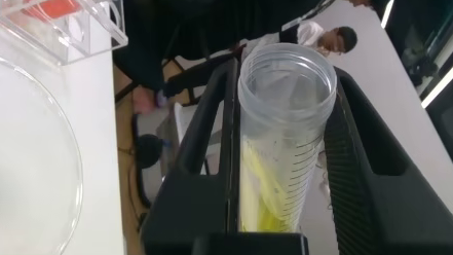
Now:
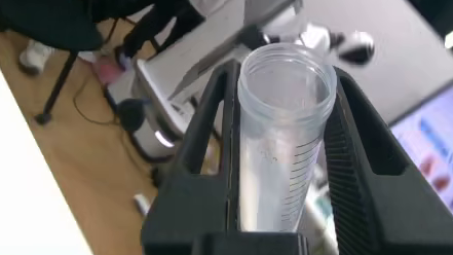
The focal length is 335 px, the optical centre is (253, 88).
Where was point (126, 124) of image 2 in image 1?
[139, 159]
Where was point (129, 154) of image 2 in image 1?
[130, 194]
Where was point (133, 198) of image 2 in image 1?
hidden
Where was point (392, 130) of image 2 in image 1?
out of view
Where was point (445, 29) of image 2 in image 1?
out of view
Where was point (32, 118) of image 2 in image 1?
hidden
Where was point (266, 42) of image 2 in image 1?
hidden
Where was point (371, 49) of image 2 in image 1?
hidden
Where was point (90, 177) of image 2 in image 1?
hidden
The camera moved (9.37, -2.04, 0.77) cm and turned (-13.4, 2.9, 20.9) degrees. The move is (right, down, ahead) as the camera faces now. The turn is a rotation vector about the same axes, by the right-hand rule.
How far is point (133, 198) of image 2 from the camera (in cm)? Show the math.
Same point in image 1: hidden, so can't triangulate
Depth: about 162.9 cm
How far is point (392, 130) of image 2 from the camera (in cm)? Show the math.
Same point in image 1: out of view, so can't triangulate
Depth: about 260.4 cm
